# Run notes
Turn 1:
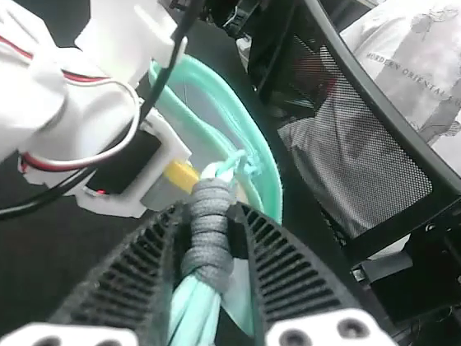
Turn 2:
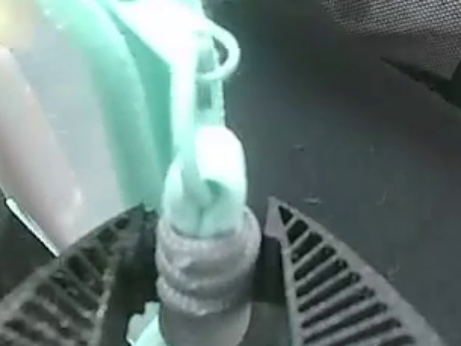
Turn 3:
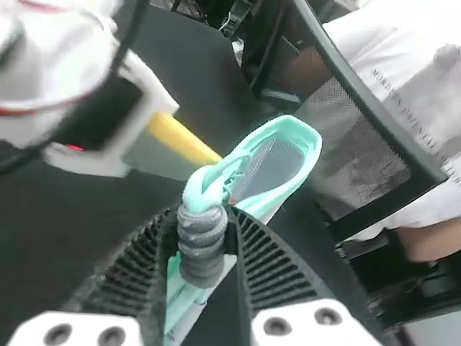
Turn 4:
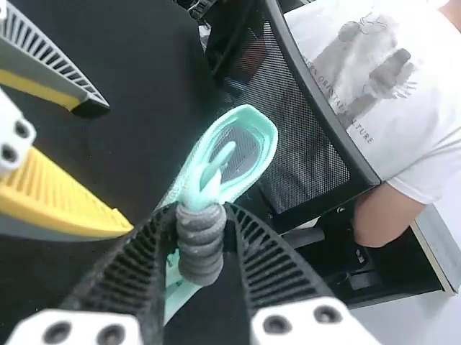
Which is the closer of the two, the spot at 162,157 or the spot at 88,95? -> The spot at 88,95 is closer to the camera.
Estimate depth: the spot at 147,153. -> Roughly 430 millimeters.
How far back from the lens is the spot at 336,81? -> About 638 millimeters from the camera.
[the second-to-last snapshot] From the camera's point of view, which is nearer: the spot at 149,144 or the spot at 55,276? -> The spot at 149,144 is closest.
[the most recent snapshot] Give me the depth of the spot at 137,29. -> Its depth is about 562 millimeters.
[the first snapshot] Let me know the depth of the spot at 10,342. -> The depth is 73 millimeters.
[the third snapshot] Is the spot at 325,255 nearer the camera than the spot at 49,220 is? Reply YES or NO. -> NO
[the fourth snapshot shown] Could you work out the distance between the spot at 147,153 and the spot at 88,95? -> Somewhere around 267 millimeters.
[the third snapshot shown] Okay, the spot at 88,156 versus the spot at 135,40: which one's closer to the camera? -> It looks like the spot at 88,156 is nearer.
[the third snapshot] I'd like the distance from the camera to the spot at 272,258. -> Looks like 97 millimeters.
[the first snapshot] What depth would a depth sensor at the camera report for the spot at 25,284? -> 296 millimeters or so.
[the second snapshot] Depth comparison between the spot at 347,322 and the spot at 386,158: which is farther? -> The spot at 386,158, by depth.
